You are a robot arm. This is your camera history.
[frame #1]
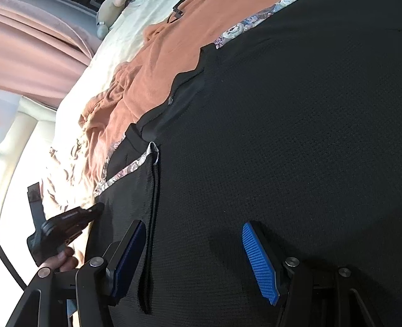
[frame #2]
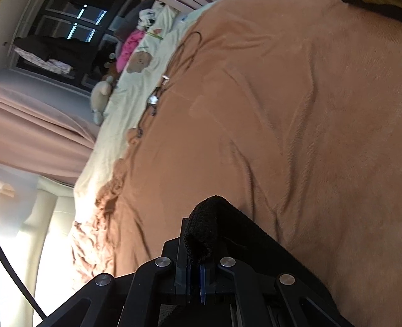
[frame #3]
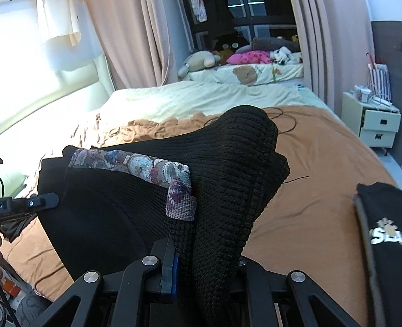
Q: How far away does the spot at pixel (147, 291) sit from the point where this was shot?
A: The camera is 59 mm from the spot at pixel (147, 291).
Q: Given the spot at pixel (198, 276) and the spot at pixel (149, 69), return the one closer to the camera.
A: That would be the spot at pixel (198, 276).
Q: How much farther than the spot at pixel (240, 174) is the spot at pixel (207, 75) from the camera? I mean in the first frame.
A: The gap is 62 mm.
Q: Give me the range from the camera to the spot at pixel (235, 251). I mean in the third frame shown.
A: 69 mm.
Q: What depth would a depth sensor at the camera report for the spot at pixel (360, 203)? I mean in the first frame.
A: I'd say 73 mm.
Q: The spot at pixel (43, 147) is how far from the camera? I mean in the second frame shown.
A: 1281 mm or so.
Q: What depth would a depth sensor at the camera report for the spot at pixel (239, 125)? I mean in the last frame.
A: Maybe 80 mm.
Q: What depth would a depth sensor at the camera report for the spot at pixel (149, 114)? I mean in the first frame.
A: Approximately 259 mm.
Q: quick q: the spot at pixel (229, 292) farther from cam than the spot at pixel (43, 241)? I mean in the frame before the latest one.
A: No.
